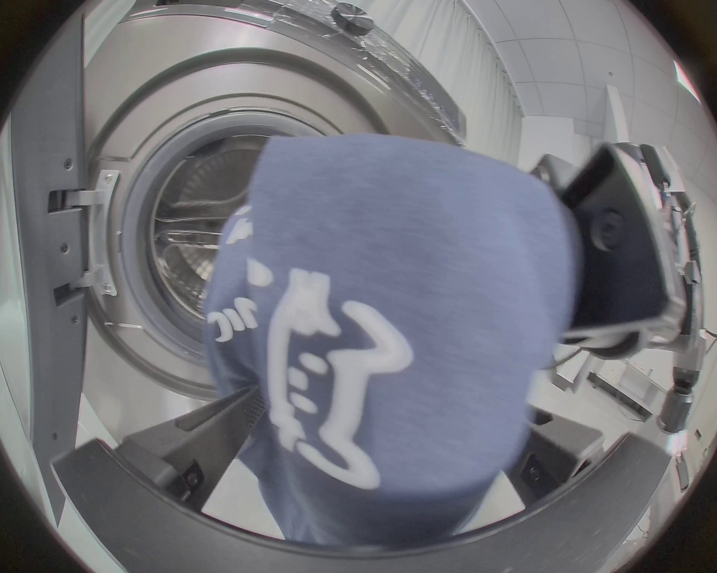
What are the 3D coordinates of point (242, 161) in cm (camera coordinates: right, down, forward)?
(-28.1, -30.3, 37.8)

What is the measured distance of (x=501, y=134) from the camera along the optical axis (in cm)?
127.8

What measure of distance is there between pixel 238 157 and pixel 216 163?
0.182 ft

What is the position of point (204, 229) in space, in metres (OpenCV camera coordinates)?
(-0.365, -0.132, 0.374)

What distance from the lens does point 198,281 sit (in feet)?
1.29

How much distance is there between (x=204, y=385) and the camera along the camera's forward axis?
211 millimetres

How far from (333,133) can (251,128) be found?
3.82 inches

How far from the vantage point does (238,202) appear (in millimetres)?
395

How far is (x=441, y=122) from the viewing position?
0.832 feet

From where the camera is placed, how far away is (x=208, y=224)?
14.78 inches

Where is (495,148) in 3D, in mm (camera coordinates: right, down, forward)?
(1253, -1252, 1289)

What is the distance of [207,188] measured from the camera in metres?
0.35

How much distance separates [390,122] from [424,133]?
73 millimetres

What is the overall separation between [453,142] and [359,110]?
21.0 centimetres

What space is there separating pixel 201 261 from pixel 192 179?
198mm

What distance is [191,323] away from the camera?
8.91 inches

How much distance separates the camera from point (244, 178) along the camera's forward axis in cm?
38.9

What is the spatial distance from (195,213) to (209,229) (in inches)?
2.07

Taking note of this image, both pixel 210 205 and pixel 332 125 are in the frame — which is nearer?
pixel 332 125
